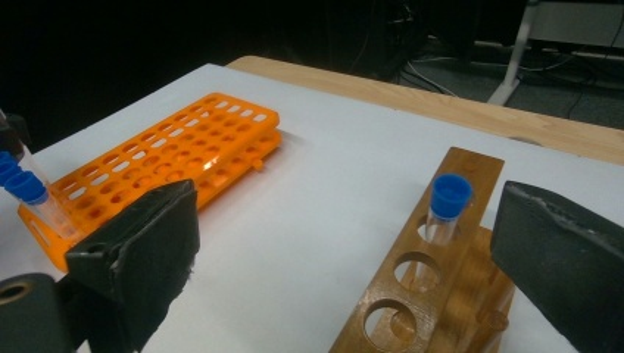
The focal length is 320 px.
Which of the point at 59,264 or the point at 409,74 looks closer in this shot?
the point at 59,264

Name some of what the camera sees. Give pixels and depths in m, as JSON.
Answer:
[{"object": "wooden tube rack", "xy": [433, 293], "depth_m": 0.149}]

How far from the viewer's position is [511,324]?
0.698 feet

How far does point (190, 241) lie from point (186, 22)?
1.433m

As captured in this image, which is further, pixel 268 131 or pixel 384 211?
pixel 268 131

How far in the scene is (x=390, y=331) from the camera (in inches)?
8.08

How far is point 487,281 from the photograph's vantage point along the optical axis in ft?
0.725

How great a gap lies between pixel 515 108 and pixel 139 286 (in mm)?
1734

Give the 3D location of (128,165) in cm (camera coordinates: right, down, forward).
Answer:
(-18.5, -1.1, 32.2)

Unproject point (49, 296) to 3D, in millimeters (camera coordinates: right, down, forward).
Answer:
(-44, 20, 53)

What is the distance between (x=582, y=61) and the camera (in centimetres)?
164.5

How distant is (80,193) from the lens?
31.5 cm

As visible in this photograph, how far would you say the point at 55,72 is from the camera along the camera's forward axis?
0.934 meters

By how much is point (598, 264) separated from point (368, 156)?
0.993 ft

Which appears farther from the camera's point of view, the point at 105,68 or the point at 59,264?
the point at 105,68

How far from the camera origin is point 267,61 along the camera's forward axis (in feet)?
2.127

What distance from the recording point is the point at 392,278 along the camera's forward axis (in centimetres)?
15.7

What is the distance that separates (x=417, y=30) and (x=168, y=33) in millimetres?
1372
